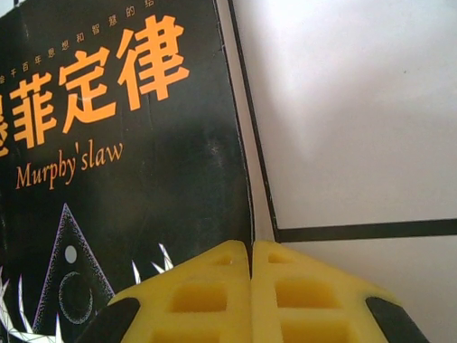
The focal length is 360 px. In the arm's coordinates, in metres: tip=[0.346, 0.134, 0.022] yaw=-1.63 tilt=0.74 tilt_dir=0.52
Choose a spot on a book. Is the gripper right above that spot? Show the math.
Book: at (108, 159)
Going straight down, the gripper lands at: (272, 251)
Offset right in the image ≈ -0.050 m
Offset up in the image ≈ 0.028 m
Image right, in the arm's axes = (cos(yaw), sin(yaw)) = (cos(-1.63), sin(-1.63)) = (-0.059, -0.998)
Image up, in the arm's axes = (-sin(yaw), cos(yaw)) = (0.998, -0.059)
Move = offset right · image right + offset up · image up = -0.050 · (-0.059, -0.998) + 0.028 · (0.998, -0.059) = (0.031, 0.048) m
Target = tip + move = (0.346, 0.134) + (0.031, 0.048) = (0.377, 0.182) m
Distance to move = √(0.031² + 0.048²) = 0.057 m
Lined up (within 0.02 m)? 0.057 ≥ 0.02, so no
